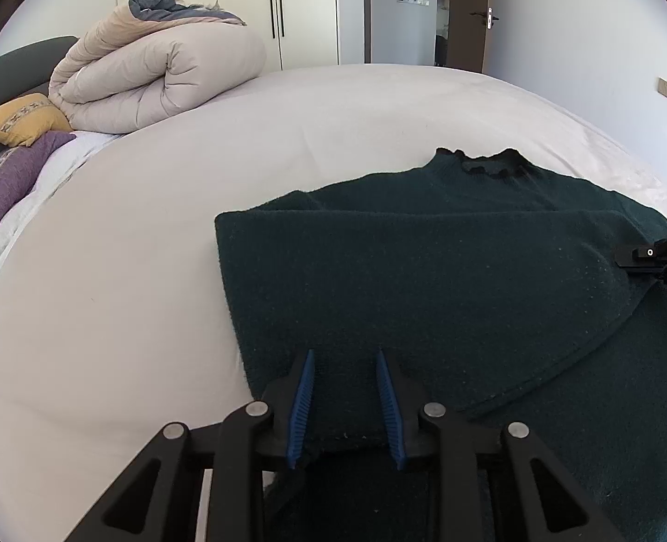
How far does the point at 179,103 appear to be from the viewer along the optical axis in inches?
22.48

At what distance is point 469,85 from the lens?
2.183 ft

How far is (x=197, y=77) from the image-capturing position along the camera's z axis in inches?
21.58

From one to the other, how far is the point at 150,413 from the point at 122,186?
0.350 meters

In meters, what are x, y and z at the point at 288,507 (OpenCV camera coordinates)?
(-0.018, 0.089, 0.079)

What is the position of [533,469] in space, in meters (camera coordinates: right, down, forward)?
(0.052, 0.052, 0.047)

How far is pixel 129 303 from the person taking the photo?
0.540 feet

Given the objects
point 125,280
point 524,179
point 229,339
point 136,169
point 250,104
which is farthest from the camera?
point 250,104

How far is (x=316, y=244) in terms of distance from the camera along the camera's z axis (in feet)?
0.527

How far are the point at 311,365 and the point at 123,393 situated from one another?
4.60 inches

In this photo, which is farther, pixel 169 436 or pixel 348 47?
pixel 348 47

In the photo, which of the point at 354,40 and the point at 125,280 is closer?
the point at 125,280

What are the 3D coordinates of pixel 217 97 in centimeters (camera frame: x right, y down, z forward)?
(-34.5, -51.1, 67.3)

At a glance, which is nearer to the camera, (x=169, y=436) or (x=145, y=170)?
(x=169, y=436)

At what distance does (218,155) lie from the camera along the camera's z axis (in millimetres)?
323

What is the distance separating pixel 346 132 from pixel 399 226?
0.222m

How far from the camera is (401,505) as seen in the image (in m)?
0.077

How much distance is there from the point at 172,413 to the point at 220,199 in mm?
189

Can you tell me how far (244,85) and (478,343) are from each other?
994 mm

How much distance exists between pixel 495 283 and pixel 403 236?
61mm

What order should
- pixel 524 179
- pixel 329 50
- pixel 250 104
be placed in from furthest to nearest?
pixel 329 50 > pixel 250 104 > pixel 524 179

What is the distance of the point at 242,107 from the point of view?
0.507 m

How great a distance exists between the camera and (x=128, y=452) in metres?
0.095
